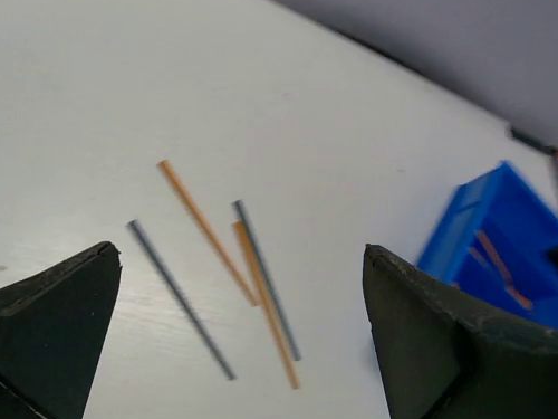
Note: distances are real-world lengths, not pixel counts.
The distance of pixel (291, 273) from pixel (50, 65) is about 0.353 metres.
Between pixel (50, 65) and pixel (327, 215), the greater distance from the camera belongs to pixel (327, 215).
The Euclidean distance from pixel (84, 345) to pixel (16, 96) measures 0.409 metres.
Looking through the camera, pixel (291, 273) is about 0.507 metres away.
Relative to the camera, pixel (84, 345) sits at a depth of 0.117 metres.
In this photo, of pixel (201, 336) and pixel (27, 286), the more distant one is pixel (201, 336).
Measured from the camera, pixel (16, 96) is 0.429 metres away.
